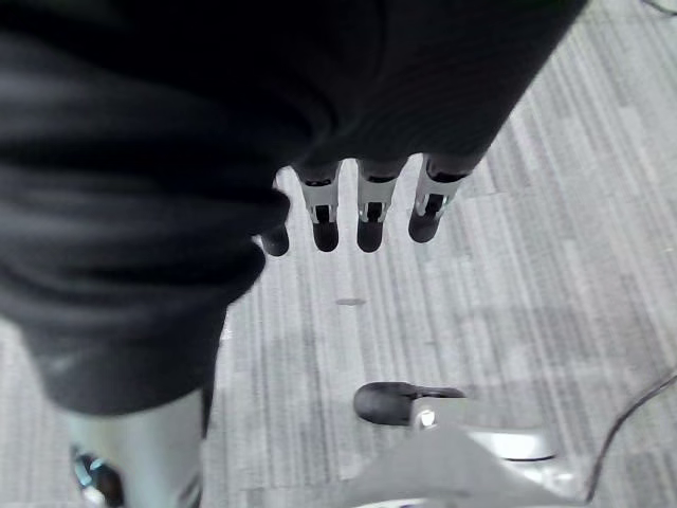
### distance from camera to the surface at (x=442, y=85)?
2.9 inches.

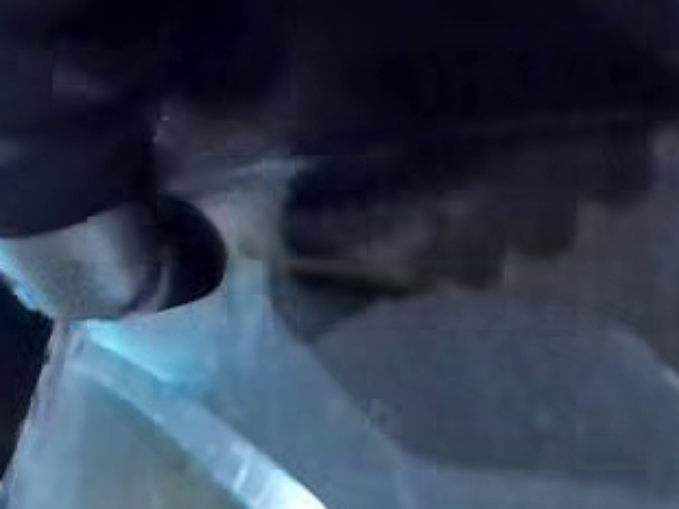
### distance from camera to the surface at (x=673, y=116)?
3.7 inches.

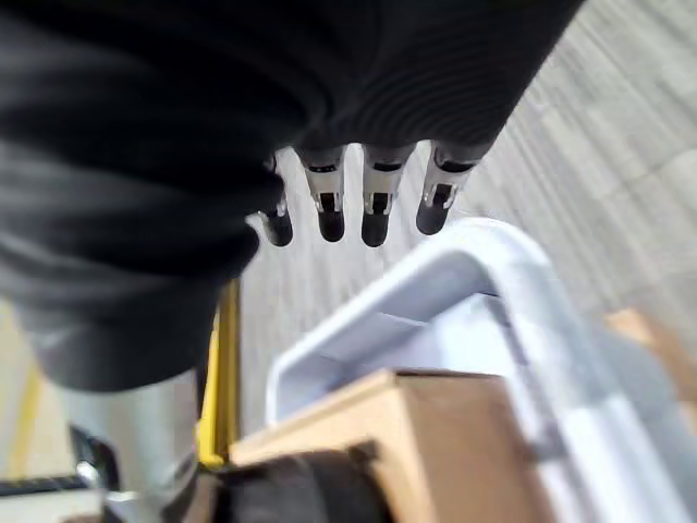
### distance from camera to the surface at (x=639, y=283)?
22.1 inches.

